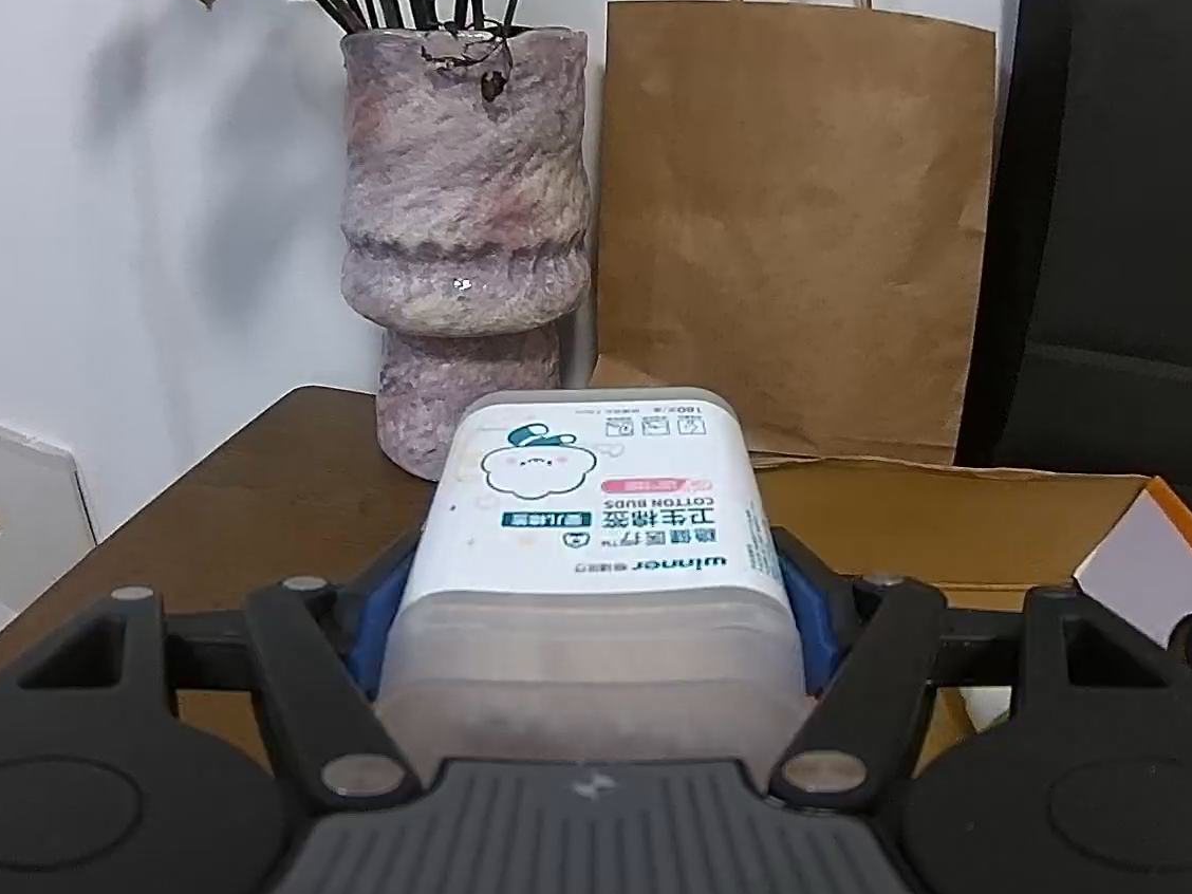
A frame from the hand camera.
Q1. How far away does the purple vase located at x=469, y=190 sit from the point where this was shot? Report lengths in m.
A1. roughly 0.353 meters

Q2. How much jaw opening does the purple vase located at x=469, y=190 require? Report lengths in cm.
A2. roughly 12.0 centimeters

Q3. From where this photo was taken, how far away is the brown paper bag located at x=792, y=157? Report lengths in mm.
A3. roughly 373 millimeters

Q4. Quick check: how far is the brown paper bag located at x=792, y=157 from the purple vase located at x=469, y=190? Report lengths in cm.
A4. roughly 15.7 centimeters

